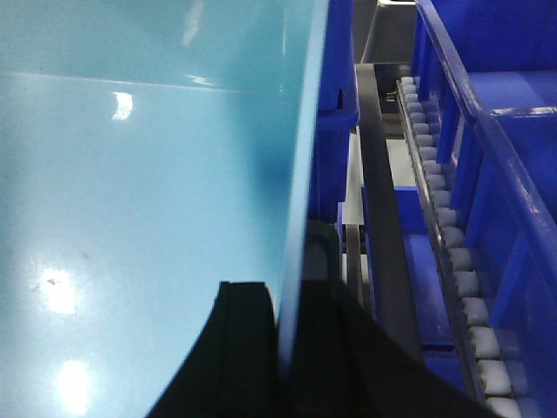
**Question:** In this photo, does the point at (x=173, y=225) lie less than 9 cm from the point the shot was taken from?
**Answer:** no

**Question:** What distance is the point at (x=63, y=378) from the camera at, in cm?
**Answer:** 17 cm

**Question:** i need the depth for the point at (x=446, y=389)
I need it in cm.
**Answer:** 7 cm

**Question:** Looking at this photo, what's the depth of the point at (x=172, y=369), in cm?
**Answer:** 17 cm

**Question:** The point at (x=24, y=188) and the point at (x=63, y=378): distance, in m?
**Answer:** 0.09 m

